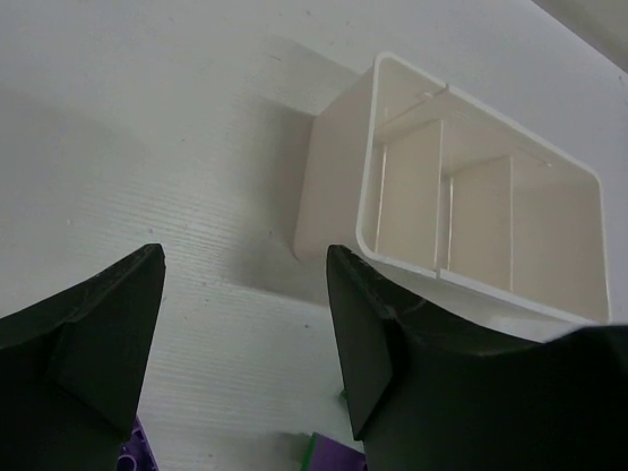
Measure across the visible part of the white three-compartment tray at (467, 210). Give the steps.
Real size ≈ 26.8 cm
Edge pixels: (310, 144), (603, 247)
Size in pixels = √((603 - 310)² + (247 - 144)²) = 311 px
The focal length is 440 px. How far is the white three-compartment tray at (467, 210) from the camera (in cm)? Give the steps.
Distance from the camera = focal length · real size / size in pixels = 440 · 26.8 / 311 = 37.9 cm
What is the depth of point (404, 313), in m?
0.09
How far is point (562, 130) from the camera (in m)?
0.57
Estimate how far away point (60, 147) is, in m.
0.27
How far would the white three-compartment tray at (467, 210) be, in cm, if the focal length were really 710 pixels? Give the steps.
Distance from the camera = focal length · real size / size in pixels = 710 · 26.8 / 311 = 61.2 cm
